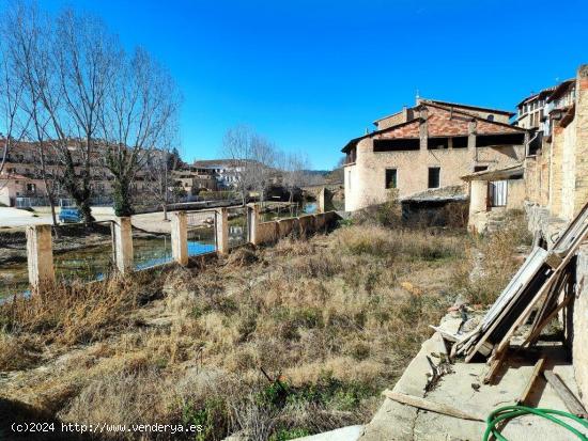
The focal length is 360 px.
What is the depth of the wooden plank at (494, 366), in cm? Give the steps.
Opposite edges: (504, 348), (486, 384)
Real size ~ 39.0 cm
Size in pixels = sqrt((504 - 486)**2 + (384 - 348)**2) = 40 px
Distance = focal length * real size / size in pixels = 360 * 39.0 / 40 = 351.0 cm
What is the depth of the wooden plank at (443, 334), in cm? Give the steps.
Opposite edges: (429, 325), (457, 340)
Real size ~ 38.3 cm
Size in pixels = sqrt((457 - 429)**2 + (340 - 325)**2) = 32 px
Distance = focal length * real size / size in pixels = 360 * 38.3 / 32 = 430.9 cm
